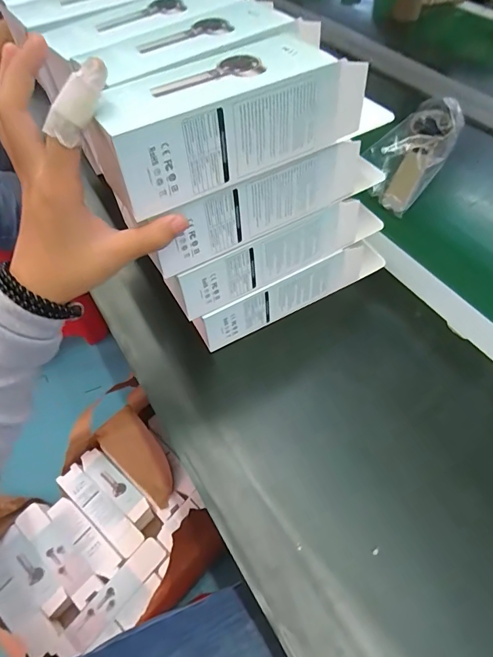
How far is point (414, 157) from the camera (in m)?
0.538
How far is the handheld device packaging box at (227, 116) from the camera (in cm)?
28.3
